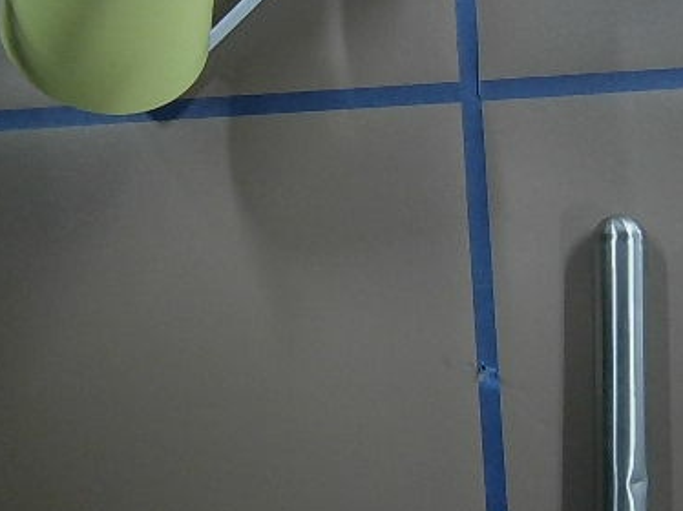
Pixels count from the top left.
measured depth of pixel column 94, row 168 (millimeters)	415
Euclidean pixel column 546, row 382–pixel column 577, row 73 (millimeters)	146
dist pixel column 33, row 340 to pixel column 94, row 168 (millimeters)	86
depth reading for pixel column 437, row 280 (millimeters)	397
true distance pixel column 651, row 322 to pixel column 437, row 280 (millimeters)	101
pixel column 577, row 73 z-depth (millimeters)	388
